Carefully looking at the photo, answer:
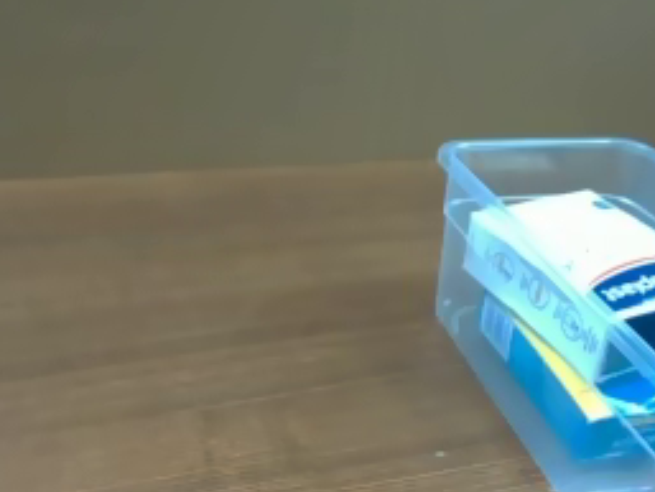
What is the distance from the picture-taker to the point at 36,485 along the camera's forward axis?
1.104ft

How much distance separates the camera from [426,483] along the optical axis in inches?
14.05

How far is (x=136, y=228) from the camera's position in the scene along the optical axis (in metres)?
0.536

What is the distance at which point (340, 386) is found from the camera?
1.351 ft

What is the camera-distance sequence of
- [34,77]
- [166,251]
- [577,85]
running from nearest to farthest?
1. [166,251]
2. [34,77]
3. [577,85]

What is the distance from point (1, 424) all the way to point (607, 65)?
1.795ft

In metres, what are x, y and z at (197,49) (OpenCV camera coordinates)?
(-0.090, -0.136, 0.576)

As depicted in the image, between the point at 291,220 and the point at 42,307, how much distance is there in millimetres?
184

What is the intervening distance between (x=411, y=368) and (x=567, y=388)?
11.2 cm

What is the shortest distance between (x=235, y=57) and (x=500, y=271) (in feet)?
0.922

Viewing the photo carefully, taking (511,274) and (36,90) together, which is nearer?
(511,274)

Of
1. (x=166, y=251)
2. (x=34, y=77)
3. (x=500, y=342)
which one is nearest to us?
(x=500, y=342)

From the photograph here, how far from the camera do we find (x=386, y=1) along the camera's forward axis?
0.600m

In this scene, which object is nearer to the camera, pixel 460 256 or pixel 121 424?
pixel 121 424

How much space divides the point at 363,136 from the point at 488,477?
0.347m

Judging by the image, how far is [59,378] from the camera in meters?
0.397

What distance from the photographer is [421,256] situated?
21.18 inches

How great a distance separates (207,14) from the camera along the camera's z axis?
0.564 metres

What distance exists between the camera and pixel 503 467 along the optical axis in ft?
1.211

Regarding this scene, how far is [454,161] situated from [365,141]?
238mm

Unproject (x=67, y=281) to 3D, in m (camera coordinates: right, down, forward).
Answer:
(-0.149, 0.020, 0.473)

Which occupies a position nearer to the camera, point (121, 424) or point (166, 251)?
point (121, 424)

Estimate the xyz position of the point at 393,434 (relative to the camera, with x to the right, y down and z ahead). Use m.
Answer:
(0.030, 0.087, 0.382)
